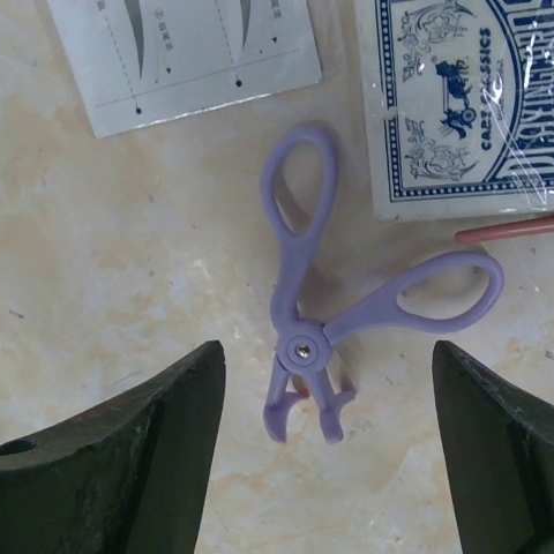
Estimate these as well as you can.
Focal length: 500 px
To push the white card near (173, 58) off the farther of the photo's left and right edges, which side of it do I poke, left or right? Left
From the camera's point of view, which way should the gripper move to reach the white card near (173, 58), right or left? Left
